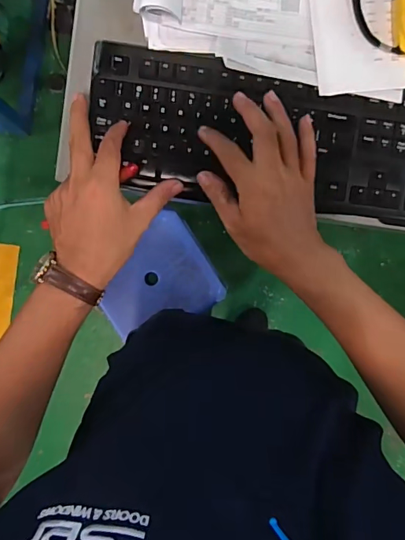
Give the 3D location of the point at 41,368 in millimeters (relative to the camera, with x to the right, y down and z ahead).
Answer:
(-151, 93, 418)

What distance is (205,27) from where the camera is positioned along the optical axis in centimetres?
46.5

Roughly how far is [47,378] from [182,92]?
0.33 m

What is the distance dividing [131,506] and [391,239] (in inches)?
60.31

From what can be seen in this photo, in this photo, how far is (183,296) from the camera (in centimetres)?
101.6

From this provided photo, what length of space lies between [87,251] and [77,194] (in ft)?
0.18

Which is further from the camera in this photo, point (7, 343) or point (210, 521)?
point (7, 343)

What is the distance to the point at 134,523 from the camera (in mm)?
245

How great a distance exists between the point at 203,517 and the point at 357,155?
40.2cm

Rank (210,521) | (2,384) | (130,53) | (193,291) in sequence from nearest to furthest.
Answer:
1. (210,521)
2. (2,384)
3. (130,53)
4. (193,291)

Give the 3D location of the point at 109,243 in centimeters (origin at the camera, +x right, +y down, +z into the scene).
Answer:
(-9.0, -2.6, 42.6)

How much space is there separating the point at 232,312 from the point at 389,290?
60.0 cm

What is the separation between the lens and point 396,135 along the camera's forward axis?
0.49m

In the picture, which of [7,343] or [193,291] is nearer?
[7,343]

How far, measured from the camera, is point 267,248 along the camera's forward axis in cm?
41.9

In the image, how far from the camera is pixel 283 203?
41.9 centimetres

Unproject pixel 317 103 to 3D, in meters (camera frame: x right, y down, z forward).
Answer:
(0.128, -0.186, 0.483)

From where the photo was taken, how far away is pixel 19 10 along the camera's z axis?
1.52 m

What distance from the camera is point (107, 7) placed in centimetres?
48.0

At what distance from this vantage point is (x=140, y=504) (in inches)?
10.09

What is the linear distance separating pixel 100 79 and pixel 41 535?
0.42m

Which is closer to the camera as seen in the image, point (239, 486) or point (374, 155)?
point (239, 486)

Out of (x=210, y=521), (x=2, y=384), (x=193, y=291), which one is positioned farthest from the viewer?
(x=193, y=291)
